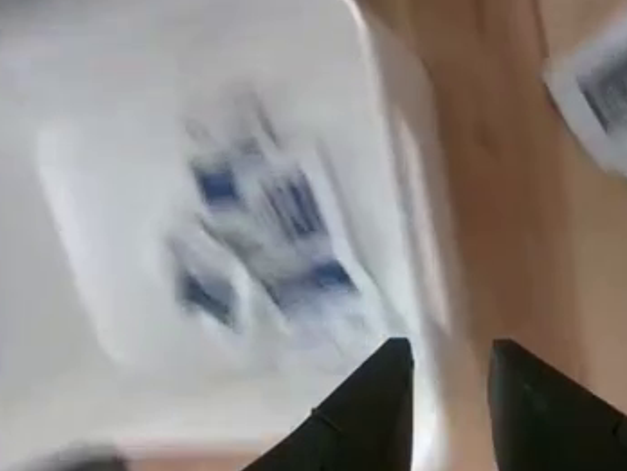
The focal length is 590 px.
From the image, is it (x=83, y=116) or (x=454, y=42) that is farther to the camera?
(x=83, y=116)

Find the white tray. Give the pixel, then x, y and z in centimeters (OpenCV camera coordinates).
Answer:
(101, 213), at (-8.9, -0.9, 27.0)

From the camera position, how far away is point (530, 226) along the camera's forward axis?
199 mm

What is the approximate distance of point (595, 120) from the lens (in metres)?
0.18

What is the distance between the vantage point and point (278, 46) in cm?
21.2

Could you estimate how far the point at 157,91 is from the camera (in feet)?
0.80

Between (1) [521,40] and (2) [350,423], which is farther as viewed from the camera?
(1) [521,40]

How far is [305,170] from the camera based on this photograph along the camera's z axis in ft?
0.72

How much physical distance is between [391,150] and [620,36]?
82 millimetres

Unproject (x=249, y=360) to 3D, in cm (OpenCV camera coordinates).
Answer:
(-2.5, 5.1, 24.2)

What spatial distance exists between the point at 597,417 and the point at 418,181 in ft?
0.46

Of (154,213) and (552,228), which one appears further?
(154,213)

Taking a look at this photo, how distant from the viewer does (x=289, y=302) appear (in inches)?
9.26

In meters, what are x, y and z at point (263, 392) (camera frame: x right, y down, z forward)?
(-0.019, 0.061, 0.231)

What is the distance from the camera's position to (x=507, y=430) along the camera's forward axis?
0.282 feet

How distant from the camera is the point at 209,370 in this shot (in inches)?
9.81

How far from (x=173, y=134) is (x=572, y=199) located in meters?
0.15
